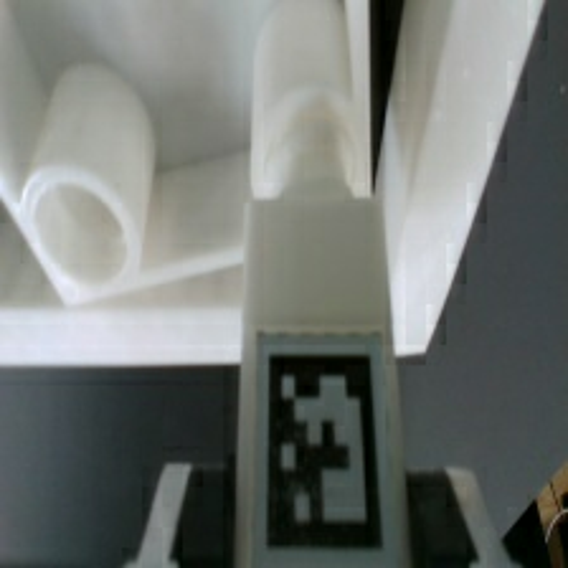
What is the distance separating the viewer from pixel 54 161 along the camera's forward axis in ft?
0.358

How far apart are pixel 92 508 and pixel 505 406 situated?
27.9 centimetres

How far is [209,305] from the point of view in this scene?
0.136 metres

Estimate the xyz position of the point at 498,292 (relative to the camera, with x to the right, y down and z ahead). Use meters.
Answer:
(0.097, 0.003, 0.186)

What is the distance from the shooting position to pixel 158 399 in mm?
222

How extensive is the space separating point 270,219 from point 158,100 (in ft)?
0.222

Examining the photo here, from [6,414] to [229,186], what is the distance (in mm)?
177

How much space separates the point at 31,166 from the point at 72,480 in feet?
0.642

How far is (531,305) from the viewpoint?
0.191 m

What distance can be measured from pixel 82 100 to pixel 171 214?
32 millimetres

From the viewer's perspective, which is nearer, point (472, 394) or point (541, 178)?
point (541, 178)

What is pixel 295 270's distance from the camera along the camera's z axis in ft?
0.254

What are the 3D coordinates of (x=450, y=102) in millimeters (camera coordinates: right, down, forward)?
(41, -25, 101)

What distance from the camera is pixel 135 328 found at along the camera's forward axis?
0.458 ft

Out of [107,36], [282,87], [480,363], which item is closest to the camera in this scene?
[282,87]

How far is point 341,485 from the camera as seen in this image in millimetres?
69

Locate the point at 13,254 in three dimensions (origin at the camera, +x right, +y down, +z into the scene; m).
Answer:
(-0.095, -0.005, 0.139)

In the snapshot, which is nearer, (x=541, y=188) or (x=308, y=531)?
(x=308, y=531)

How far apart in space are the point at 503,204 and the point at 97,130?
0.483 feet

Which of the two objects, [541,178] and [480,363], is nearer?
[541,178]

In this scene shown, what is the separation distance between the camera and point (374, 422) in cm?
7.1

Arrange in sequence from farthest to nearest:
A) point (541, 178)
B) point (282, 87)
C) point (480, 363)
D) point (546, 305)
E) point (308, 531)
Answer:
point (480, 363), point (546, 305), point (541, 178), point (282, 87), point (308, 531)

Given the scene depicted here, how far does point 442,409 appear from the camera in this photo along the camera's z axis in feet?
0.774
